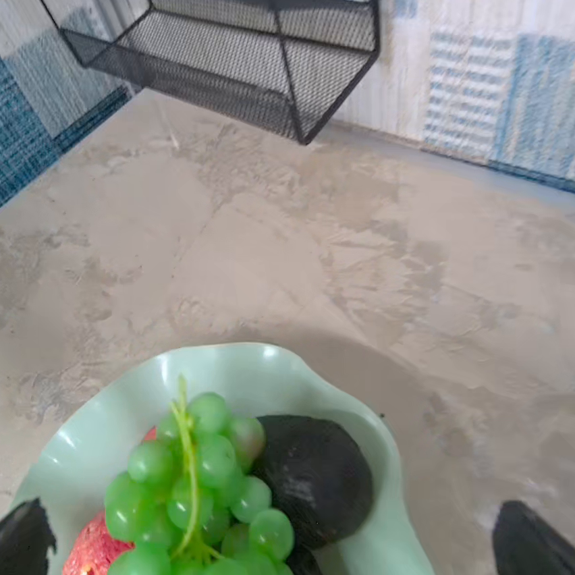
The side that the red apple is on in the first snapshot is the left.
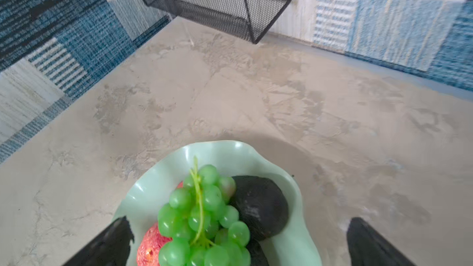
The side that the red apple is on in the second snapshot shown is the left.
